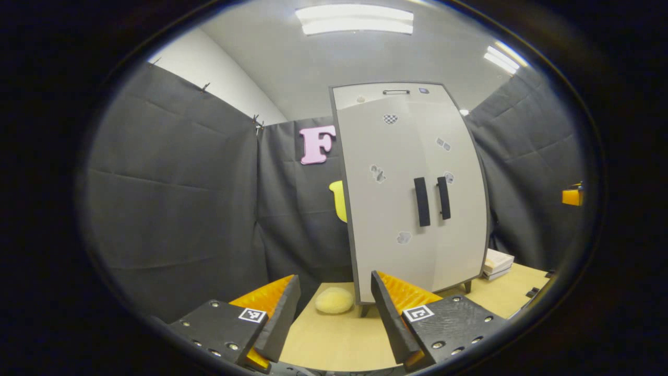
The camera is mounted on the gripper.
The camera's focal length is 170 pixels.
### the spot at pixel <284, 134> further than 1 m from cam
No.

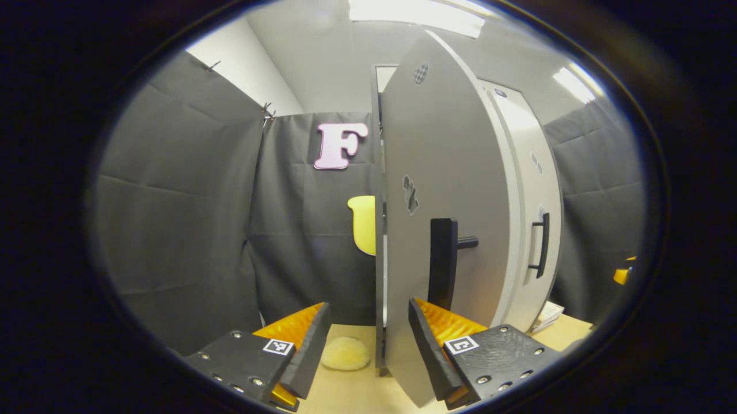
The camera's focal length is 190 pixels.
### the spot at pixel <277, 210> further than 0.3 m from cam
Yes.

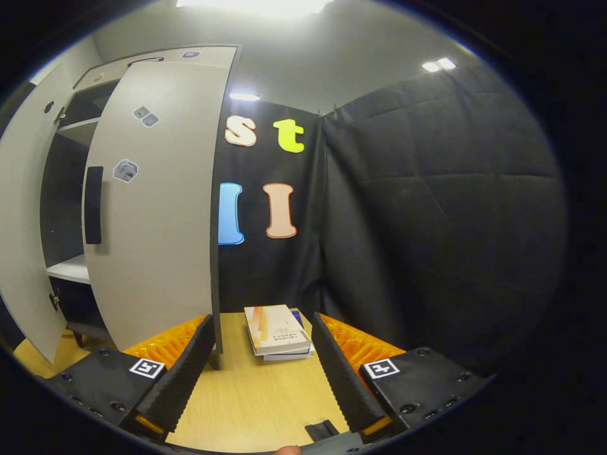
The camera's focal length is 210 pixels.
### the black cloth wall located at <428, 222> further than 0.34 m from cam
Yes.

